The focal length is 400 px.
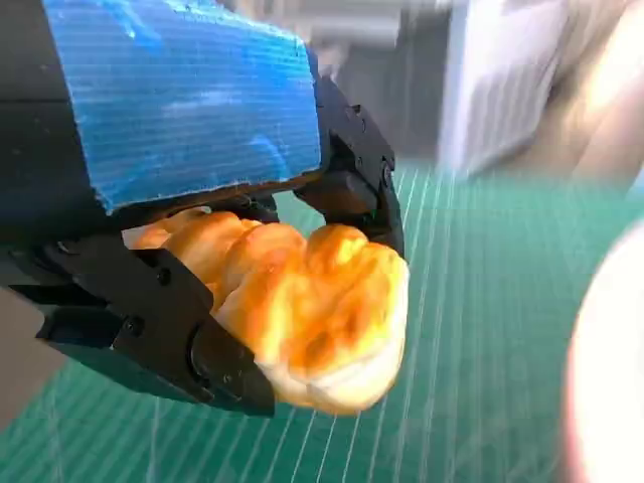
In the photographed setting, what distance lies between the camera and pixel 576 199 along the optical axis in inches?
11.14

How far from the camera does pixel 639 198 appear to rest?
0.914ft

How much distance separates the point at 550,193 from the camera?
0.29m

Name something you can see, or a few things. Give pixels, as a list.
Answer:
- golden bread (302, 312)
